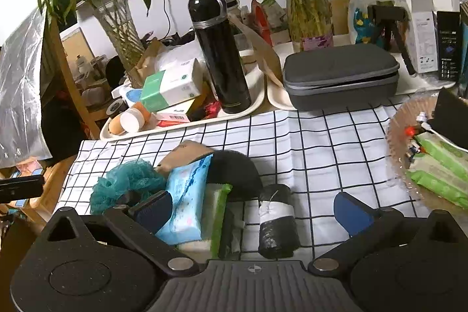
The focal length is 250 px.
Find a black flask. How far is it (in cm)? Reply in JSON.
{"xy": [207, 9], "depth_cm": 35.4}
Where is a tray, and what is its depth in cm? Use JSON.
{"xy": [254, 77], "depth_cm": 56.0}
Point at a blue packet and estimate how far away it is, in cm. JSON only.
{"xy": [187, 182], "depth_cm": 30.1}
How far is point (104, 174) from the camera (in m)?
0.450
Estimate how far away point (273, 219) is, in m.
0.270
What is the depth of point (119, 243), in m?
0.068
